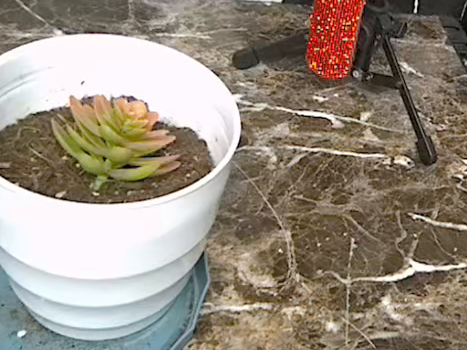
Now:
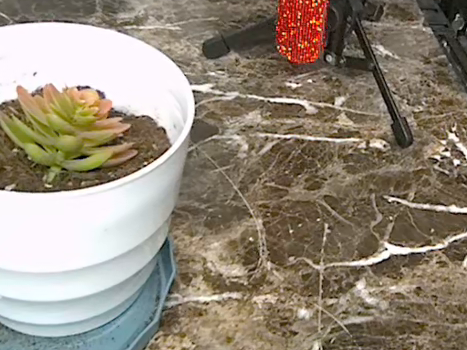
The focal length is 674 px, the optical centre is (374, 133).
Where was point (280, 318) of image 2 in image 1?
[309, 330]
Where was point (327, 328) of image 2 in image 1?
[354, 342]
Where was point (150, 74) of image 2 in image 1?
[195, 88]
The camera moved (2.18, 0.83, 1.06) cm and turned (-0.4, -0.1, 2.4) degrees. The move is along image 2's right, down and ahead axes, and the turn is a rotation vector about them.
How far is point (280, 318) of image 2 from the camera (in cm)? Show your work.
Same point in image 1: (309, 330)
Lens distortion: small, but non-square pixels can throw off triangulation
Depth ≈ 40.5 cm
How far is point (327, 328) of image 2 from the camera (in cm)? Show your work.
Same point in image 1: (354, 342)
Lens distortion: small, but non-square pixels can throw off triangulation
Depth ≈ 40.7 cm
